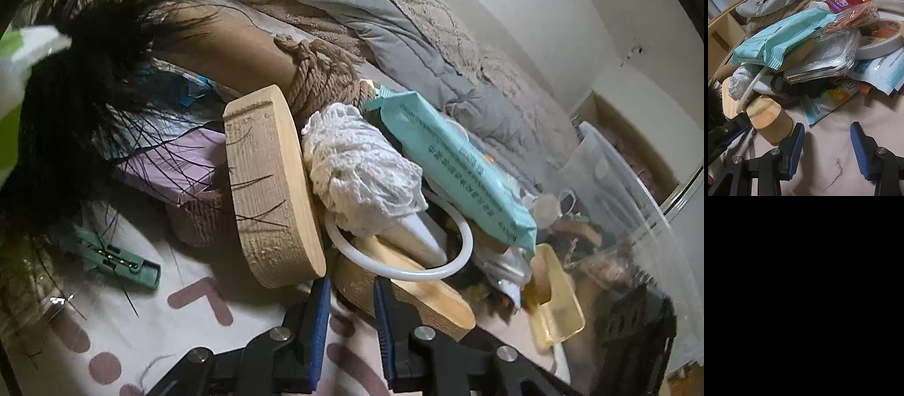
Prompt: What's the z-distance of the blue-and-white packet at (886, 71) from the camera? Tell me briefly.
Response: About 9.1 centimeters.

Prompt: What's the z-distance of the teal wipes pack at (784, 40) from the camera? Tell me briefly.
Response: About 10.4 centimeters.

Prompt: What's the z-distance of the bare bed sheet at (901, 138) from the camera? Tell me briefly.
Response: About 7.1 centimeters.

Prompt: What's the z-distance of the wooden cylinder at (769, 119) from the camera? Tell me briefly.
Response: About 13.2 centimeters.

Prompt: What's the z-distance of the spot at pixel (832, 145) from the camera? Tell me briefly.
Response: About 10.4 centimeters.

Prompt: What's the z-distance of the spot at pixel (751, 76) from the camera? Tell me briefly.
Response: About 17.7 centimeters.

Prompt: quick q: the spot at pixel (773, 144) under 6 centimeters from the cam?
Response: no

